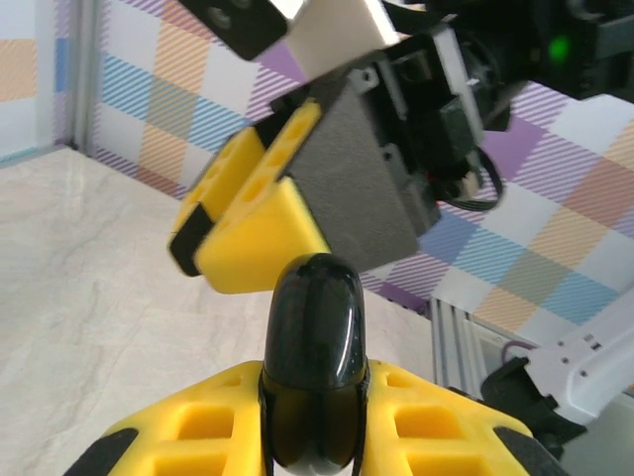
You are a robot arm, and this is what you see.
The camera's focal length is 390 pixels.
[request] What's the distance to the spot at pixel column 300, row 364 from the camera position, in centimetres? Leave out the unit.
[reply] 6.8
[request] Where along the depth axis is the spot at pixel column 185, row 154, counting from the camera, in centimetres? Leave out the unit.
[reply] 72.1
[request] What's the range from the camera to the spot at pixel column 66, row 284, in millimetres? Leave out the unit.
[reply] 454
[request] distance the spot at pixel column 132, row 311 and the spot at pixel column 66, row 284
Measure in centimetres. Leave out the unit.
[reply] 8.3
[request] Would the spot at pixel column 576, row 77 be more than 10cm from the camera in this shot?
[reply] yes
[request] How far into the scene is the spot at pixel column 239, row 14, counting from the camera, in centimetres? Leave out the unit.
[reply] 14.1
